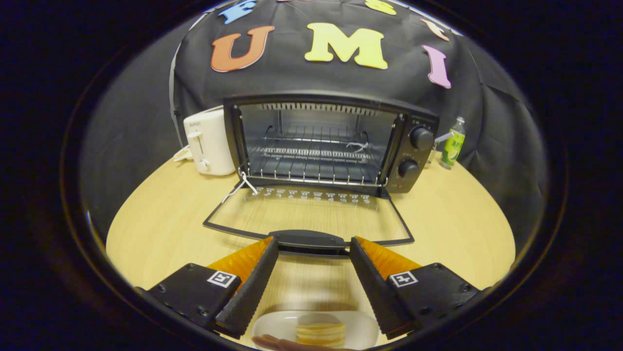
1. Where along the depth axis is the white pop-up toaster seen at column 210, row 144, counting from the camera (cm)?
about 25.3 centimetres
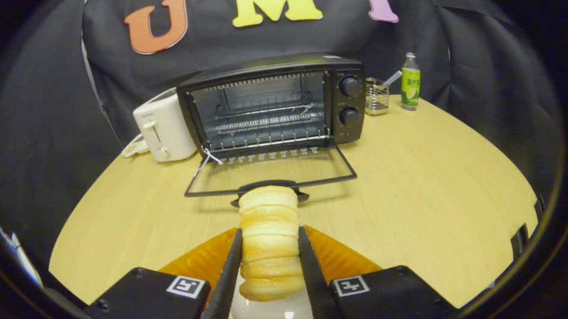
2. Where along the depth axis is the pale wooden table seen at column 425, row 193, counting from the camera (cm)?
about 26.4 centimetres
